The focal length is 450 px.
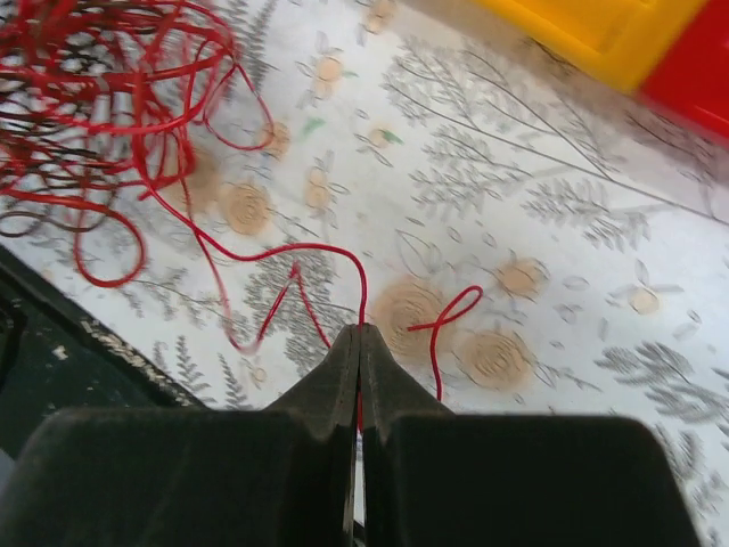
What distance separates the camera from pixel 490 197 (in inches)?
7.64

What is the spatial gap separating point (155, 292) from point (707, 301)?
10.81 inches

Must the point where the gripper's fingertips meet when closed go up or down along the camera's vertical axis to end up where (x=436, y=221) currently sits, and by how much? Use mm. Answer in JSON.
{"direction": "up", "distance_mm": 45}

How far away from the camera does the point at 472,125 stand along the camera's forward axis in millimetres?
194

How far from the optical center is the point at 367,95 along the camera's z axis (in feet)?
0.69

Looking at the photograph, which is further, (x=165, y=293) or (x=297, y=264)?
(x=165, y=293)

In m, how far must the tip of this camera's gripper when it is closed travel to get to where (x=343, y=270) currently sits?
0.08

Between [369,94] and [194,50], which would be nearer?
[369,94]

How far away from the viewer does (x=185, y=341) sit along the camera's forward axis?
10.33 inches

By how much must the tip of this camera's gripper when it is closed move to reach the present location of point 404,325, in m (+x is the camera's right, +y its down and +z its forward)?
(0.020, 0.003, 0.064)

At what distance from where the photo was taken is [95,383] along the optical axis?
0.30m

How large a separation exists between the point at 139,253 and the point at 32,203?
9.9 centimetres

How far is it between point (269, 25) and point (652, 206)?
195 millimetres

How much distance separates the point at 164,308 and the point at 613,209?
0.24 meters

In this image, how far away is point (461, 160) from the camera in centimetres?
19.7

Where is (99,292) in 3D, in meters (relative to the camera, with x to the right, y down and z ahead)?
(-0.169, 0.009, 0.283)

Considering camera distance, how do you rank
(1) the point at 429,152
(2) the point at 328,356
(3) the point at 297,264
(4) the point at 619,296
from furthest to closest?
(3) the point at 297,264
(1) the point at 429,152
(4) the point at 619,296
(2) the point at 328,356

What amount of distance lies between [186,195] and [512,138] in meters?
0.17

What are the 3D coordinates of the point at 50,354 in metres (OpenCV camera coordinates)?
(-0.223, 0.054, 0.314)

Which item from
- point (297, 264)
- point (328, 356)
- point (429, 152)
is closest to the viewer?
point (328, 356)

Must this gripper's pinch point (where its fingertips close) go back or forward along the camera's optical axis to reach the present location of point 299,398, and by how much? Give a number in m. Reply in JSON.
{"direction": "back", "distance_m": 0.063}

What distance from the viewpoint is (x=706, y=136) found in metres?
0.14

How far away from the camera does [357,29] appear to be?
0.21 m

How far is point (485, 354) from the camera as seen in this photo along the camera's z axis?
202 mm

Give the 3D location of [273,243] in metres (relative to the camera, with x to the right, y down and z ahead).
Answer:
(-0.048, -0.018, 0.234)

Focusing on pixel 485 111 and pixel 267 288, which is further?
pixel 267 288

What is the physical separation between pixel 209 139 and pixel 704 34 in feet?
0.71
